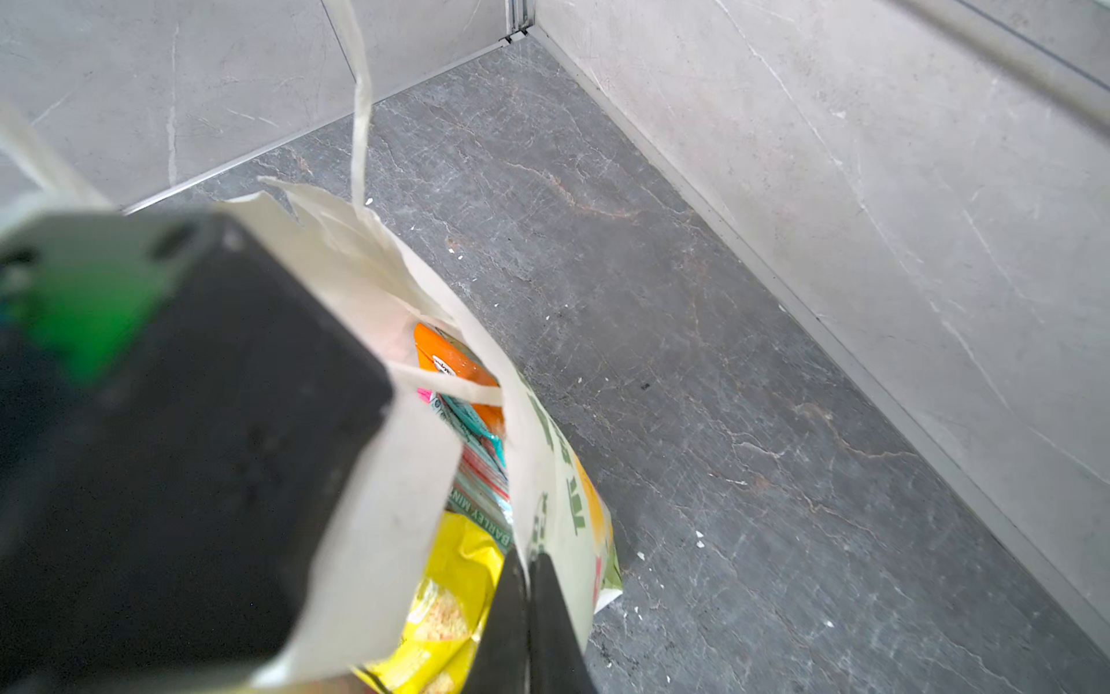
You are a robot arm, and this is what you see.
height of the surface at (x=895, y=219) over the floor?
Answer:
0.107 meters
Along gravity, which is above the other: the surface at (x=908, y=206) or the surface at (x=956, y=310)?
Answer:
the surface at (x=908, y=206)
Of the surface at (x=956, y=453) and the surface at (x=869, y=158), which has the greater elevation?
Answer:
the surface at (x=869, y=158)
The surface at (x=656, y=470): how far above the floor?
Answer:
0.000 meters
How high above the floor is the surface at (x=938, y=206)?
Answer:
0.132 meters
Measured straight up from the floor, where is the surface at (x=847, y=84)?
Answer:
0.155 meters
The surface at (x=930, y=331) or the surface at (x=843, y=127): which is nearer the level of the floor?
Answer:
the surface at (x=930, y=331)
